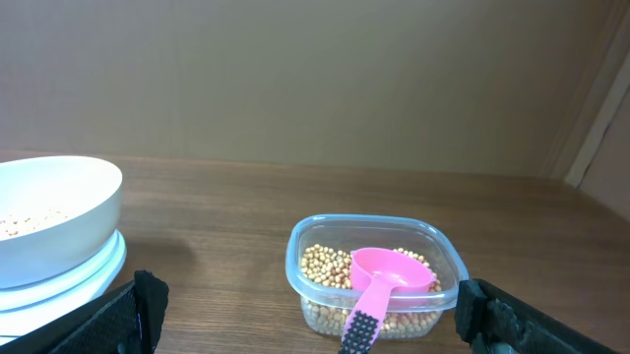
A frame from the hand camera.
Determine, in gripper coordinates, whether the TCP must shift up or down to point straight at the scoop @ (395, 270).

Down.

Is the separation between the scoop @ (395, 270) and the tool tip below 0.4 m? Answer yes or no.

Yes.

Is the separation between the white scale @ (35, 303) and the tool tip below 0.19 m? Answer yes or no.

No.

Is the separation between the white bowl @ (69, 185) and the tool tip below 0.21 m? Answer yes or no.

No.

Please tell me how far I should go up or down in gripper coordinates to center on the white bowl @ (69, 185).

0.093 m down.

